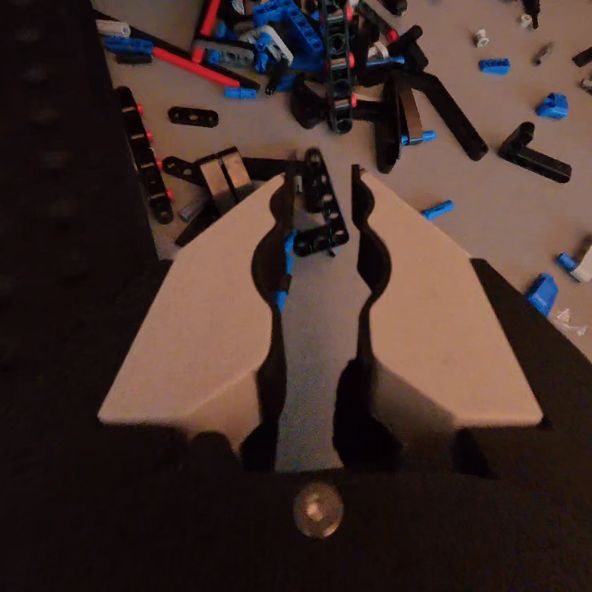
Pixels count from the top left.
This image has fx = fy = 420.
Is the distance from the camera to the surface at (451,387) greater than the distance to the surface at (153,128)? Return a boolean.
False
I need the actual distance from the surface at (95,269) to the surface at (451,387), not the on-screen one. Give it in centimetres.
Approximately 12.9 cm
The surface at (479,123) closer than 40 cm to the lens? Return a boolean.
True
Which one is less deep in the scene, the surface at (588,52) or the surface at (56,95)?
The surface at (56,95)
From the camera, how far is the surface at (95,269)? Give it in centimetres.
Approximately 15.4 cm
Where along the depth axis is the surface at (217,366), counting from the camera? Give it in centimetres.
Approximately 7.5 cm
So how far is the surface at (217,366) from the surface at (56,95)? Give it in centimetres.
Approximately 15.8 cm
